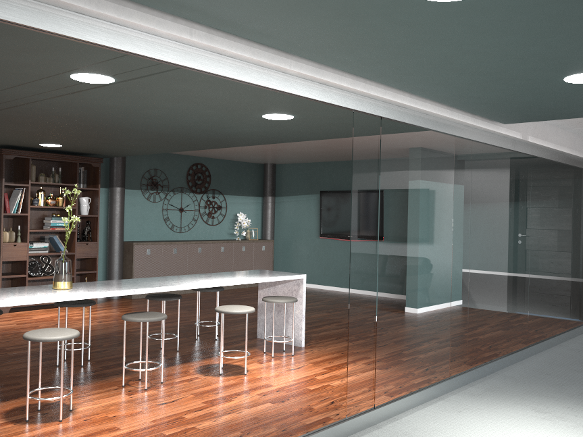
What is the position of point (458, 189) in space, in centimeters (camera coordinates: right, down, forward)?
(125, -22, 446)

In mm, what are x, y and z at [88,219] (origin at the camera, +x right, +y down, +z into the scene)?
(-2817, 9, 8325)

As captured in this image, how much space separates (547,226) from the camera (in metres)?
5.92

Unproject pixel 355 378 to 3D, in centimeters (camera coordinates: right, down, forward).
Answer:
(37, 94, 353)

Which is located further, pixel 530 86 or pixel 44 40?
pixel 530 86

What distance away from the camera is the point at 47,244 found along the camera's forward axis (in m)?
7.73

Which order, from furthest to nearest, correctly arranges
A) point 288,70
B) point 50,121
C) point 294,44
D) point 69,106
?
1. point 50,121
2. point 69,106
3. point 288,70
4. point 294,44

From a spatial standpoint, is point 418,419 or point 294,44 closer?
point 294,44

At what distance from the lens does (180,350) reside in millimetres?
5528

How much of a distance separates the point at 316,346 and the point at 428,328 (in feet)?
6.07

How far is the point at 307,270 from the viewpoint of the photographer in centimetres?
1070

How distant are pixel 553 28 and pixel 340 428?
233 cm

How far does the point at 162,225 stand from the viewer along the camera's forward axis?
955 centimetres

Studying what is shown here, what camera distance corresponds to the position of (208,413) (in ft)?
12.5

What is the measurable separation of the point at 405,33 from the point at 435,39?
16 centimetres

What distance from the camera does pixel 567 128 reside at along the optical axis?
5.92 meters

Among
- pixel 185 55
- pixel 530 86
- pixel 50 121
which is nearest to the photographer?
pixel 185 55

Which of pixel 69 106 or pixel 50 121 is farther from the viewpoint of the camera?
pixel 50 121

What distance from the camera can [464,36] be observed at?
2520 mm

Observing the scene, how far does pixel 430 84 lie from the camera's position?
344 cm

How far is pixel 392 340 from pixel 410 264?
51 cm

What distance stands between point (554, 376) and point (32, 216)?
647cm

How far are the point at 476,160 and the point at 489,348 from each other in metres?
1.56
